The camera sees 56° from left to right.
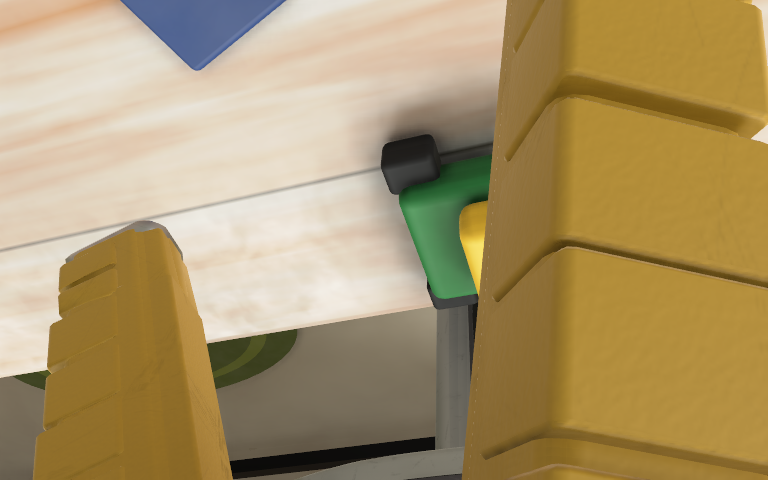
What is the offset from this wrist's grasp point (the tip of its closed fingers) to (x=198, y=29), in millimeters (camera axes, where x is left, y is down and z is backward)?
(98, -85, -191)

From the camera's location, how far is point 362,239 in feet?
1.39

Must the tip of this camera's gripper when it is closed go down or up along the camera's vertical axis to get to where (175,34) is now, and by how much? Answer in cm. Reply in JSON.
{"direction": "up", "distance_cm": 8.3}

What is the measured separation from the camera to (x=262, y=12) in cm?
32.4

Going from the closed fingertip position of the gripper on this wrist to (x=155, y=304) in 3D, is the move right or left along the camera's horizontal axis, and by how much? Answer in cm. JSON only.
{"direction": "left", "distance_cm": 5.3}

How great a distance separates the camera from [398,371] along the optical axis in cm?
182.3

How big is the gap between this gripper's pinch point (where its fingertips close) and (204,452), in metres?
0.07

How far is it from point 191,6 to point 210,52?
2.3 centimetres

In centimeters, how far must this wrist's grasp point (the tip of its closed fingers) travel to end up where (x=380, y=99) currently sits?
22.7

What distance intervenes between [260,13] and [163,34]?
0.05m

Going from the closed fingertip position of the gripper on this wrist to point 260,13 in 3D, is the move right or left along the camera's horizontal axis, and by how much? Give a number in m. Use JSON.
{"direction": "left", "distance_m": 0.068}

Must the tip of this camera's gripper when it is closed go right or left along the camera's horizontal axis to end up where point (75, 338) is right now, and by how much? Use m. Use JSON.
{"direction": "left", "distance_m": 0.066}

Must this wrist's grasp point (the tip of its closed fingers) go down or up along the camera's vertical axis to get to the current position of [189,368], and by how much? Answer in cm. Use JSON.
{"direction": "down", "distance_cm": 3.3}

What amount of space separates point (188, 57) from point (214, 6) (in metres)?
0.03

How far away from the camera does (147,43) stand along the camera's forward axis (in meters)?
0.35

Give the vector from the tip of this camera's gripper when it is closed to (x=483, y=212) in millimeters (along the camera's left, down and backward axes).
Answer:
(-35, -1, -204)

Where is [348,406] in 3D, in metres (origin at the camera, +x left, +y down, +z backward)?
(0.096, 0.449, -1.938)

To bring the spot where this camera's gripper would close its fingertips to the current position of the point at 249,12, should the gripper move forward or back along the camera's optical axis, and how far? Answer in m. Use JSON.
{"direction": "forward", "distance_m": 0.184}

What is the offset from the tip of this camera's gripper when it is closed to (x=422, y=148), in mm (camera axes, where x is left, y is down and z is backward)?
(-7, -34, -219)

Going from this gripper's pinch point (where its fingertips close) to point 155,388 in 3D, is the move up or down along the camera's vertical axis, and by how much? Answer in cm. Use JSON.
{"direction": "down", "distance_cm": 3.5}
